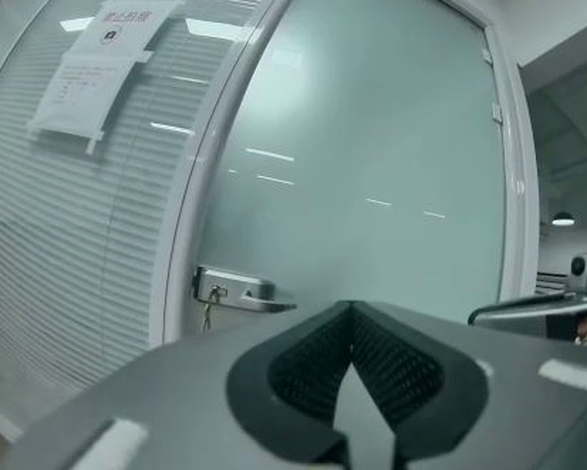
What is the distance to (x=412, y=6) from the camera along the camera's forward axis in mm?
435

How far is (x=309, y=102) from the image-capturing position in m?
0.439

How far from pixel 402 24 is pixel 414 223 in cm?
67.4

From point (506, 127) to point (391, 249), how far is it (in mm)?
623

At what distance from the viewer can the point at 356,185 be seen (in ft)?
1.473

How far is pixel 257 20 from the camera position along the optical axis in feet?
1.281

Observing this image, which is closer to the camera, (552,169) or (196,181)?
(196,181)

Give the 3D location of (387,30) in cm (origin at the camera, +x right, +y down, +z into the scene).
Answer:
(25.2, -63.3, 43.7)

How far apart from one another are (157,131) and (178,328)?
381 mm

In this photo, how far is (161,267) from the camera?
389 mm

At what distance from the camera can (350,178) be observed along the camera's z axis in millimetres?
448

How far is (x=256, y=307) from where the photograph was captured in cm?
43.5

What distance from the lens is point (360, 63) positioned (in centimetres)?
43.9

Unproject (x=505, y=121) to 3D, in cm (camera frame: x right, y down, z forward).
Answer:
(70.7, -37.6, 43.4)

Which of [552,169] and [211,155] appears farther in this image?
[552,169]

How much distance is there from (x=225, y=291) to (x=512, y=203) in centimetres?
81.4

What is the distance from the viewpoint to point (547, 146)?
1.506 metres

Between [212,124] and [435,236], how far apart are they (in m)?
0.565

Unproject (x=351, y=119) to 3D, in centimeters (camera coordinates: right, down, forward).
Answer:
(12.7, -27.0, 44.4)

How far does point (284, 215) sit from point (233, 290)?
0.592 ft
